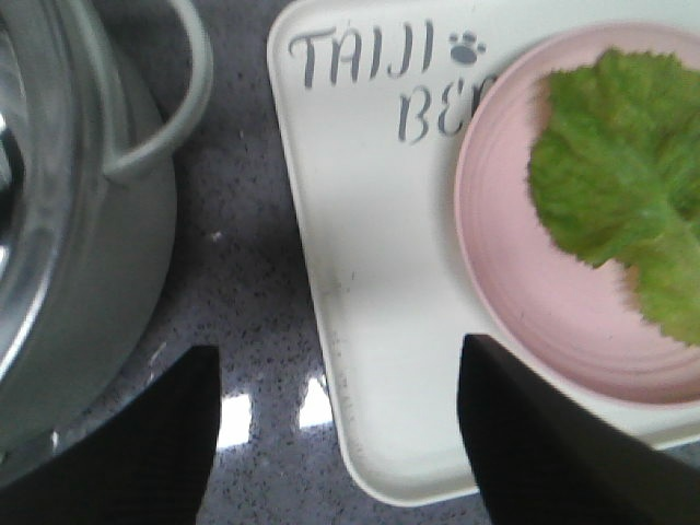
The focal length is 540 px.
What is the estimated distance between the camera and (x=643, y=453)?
0.241 ft

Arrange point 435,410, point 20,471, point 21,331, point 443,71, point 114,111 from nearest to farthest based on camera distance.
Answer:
point 21,331 → point 114,111 → point 20,471 → point 435,410 → point 443,71

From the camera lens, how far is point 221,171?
0.906 feet

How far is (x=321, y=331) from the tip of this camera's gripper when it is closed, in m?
0.15

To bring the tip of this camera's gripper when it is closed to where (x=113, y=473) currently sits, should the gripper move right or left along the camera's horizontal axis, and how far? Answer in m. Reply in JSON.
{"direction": "left", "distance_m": 0.029}

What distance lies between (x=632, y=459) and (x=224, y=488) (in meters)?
0.23

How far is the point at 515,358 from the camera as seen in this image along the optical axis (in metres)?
0.11

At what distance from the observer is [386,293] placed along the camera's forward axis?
0.28 meters

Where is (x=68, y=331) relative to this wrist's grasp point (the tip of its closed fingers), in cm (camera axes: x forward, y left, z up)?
(3.4, 7.6, 0.4)

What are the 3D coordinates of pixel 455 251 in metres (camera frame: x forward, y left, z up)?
(0.282, -0.063, -0.006)

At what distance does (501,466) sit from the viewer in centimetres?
9.7

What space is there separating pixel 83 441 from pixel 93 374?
0.13m

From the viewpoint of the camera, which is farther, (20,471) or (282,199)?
(282,199)

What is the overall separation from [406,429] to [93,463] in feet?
0.71

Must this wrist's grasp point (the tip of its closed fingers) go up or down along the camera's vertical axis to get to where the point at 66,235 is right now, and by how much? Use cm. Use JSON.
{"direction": "up", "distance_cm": 3.1}

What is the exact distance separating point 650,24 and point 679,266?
131mm

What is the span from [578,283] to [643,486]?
24.2 centimetres

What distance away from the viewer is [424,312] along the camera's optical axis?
0.28 meters

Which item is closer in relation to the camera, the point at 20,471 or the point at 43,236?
the point at 43,236

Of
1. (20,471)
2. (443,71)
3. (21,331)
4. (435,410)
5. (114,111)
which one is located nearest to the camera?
(21,331)

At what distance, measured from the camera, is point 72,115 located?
14.6 centimetres

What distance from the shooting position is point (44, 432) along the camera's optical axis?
0.692ft

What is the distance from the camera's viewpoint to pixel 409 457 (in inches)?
10.56

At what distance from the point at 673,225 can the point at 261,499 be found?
244mm

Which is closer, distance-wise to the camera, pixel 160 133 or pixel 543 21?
pixel 160 133

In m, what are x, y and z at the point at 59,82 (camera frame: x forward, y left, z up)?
(0.148, 0.074, 0.042)

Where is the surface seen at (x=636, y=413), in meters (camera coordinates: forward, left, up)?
(0.283, -0.156, -0.091)
